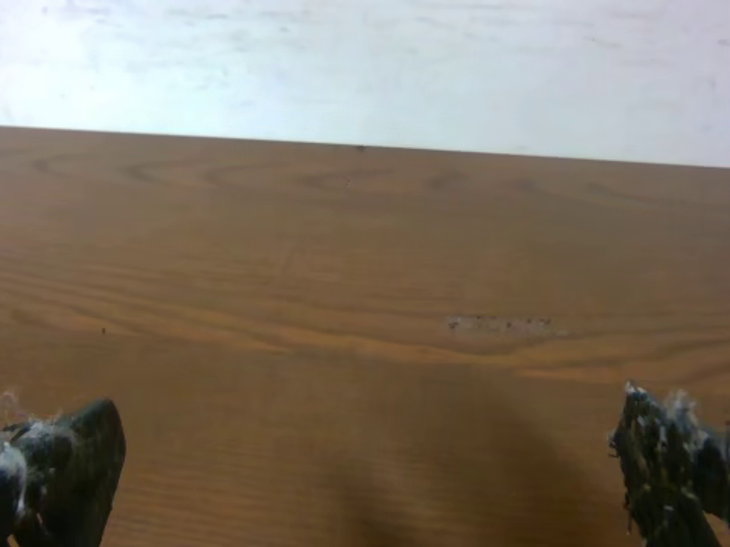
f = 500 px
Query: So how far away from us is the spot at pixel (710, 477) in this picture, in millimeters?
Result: About 71 mm from the camera.
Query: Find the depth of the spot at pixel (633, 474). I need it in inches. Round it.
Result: Estimated at 4 in.
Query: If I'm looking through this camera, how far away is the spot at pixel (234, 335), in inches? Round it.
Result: Roughly 13 in.
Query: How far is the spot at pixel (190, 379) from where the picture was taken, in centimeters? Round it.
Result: I'd estimate 30 cm.
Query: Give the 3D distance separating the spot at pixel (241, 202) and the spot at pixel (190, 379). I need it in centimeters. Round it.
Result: Looks like 22 cm.
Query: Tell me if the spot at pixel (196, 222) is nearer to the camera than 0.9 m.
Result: Yes
